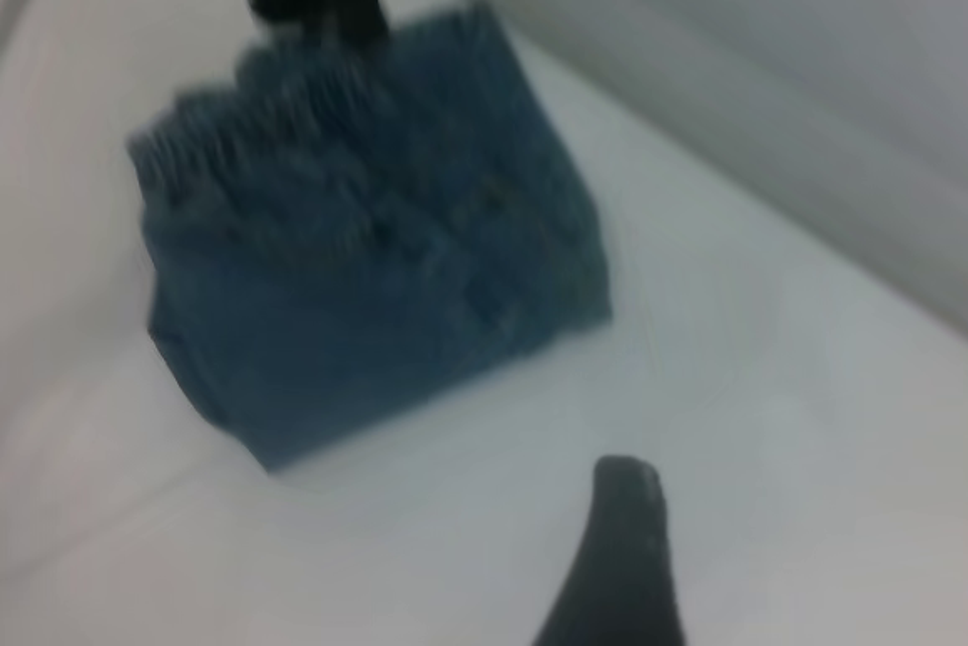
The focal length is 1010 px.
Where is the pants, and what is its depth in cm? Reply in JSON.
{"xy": [370, 245], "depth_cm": 64.9}
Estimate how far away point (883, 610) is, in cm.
58.3
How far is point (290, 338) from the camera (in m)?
0.615
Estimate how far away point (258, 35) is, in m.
0.750
